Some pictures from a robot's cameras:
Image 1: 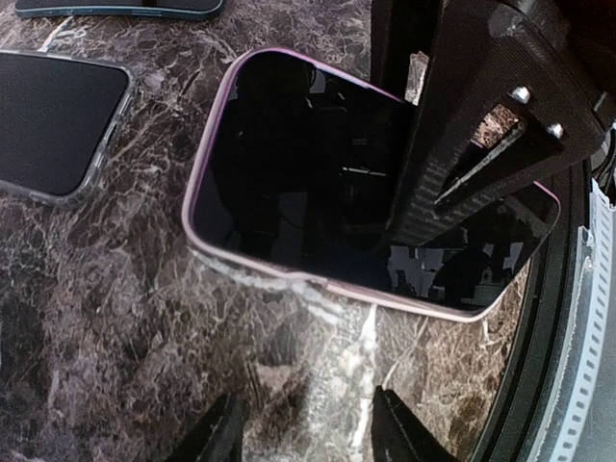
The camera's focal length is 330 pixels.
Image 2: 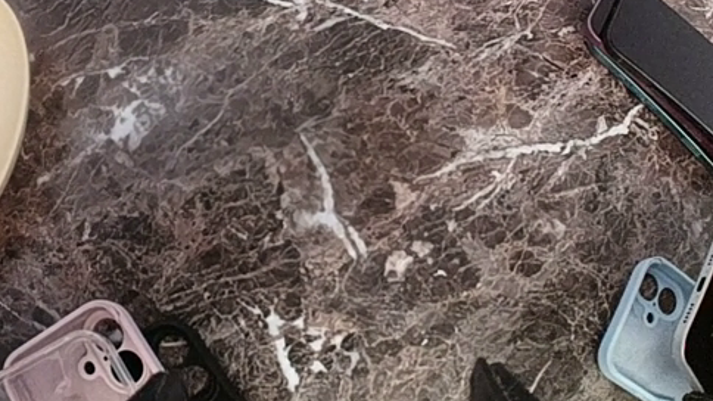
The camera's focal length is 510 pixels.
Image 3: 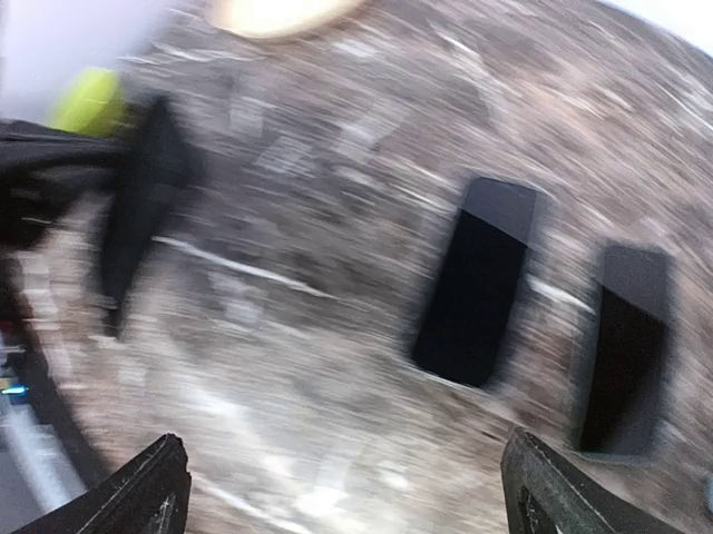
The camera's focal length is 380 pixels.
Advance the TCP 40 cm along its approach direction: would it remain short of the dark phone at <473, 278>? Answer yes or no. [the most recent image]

no

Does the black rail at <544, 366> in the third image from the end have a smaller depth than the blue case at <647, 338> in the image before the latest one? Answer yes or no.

yes

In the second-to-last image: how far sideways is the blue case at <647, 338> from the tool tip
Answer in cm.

18.3 cm right

